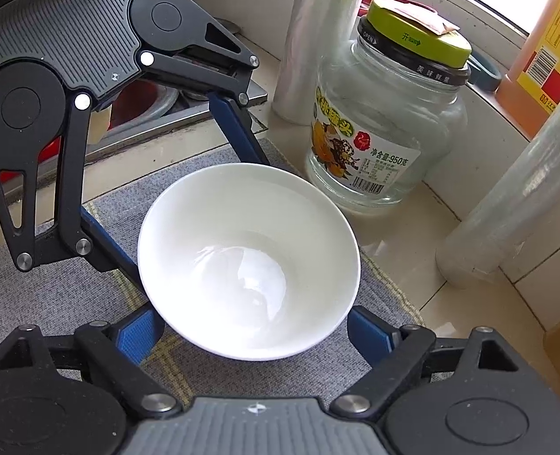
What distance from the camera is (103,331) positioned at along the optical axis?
3.61 inches

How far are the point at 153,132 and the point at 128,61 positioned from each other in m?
0.14

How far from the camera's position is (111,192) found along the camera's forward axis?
0.22m

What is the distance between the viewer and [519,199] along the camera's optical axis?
16.9 centimetres

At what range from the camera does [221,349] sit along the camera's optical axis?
11.5 cm

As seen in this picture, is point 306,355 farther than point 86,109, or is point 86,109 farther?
point 306,355

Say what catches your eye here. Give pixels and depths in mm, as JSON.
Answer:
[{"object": "green lid", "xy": [418, 34], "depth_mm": 149}, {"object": "plain white bowl", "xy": [248, 260], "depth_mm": 180}]

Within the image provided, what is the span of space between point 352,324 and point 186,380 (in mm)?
97

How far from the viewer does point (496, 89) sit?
0.22 metres

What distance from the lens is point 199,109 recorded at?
0.927ft

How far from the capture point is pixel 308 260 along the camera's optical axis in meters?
0.17

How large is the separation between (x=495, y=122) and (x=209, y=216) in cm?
23.0

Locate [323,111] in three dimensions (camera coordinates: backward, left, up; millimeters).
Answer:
(-212, -30, 79)

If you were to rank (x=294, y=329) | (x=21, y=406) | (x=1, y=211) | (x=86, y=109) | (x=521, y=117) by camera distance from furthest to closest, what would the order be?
(x=521, y=117) → (x=294, y=329) → (x=86, y=109) → (x=1, y=211) → (x=21, y=406)

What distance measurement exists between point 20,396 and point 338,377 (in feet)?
0.55

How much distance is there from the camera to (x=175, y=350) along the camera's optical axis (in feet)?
0.56

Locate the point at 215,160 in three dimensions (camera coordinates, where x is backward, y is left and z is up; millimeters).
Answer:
(-258, 51, 55)

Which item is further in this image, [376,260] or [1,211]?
[376,260]
